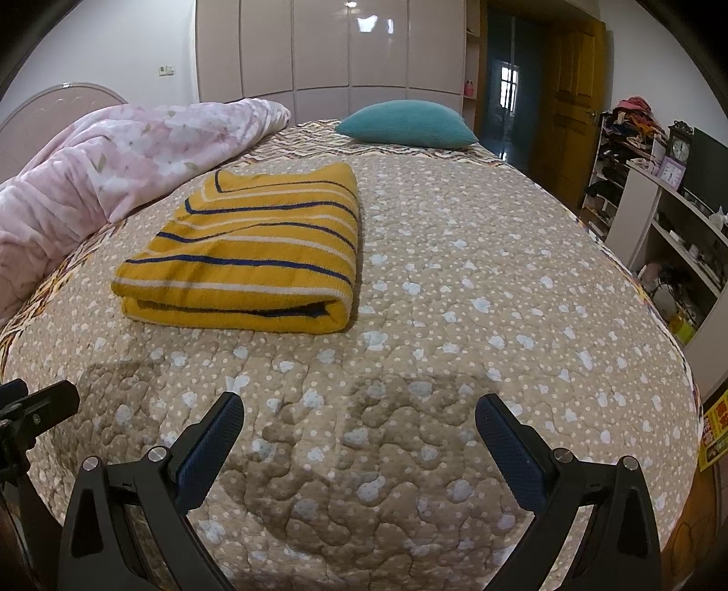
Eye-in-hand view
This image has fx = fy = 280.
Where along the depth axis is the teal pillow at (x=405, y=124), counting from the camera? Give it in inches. 26.0 in
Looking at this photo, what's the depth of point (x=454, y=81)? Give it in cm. 143.8 cm
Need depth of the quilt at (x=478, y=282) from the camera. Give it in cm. 23.1 cm
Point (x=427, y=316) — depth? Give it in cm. 20.3 cm
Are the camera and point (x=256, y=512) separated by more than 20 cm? No
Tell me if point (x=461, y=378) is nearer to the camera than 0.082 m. No
